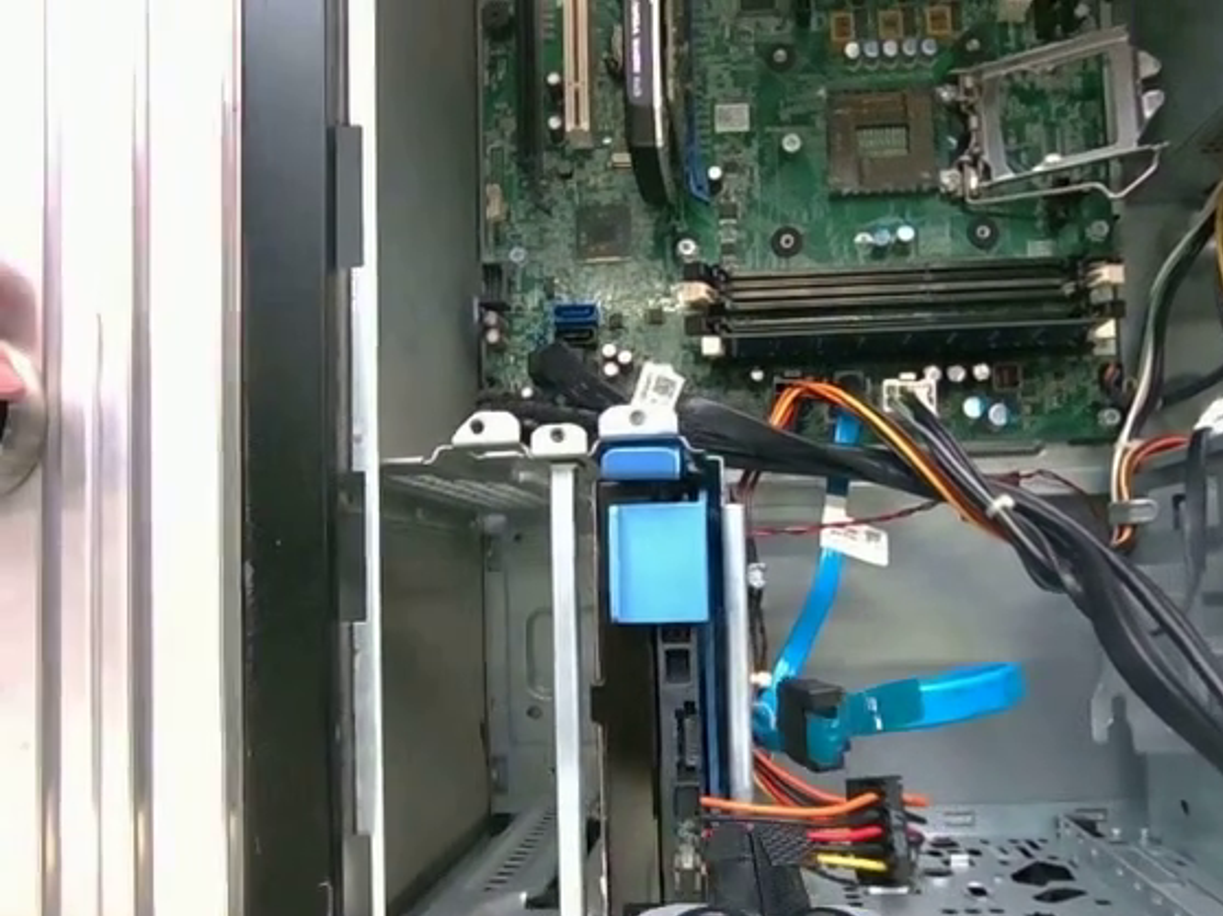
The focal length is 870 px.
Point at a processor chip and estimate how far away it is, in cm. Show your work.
Position in the image: (884, 150)
Endpoints: (830, 144), (935, 140)
Size in the image = √((935 - 830)² + (144 - 140)²) = 105 px
Actual size ≈ 4.0 cm
Distance from the camera = focal length · actual size / size in the image = 870 · 4.0 / 105 = 33.1 cm
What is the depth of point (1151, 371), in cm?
32.0
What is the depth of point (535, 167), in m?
0.34
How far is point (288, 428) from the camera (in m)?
0.18
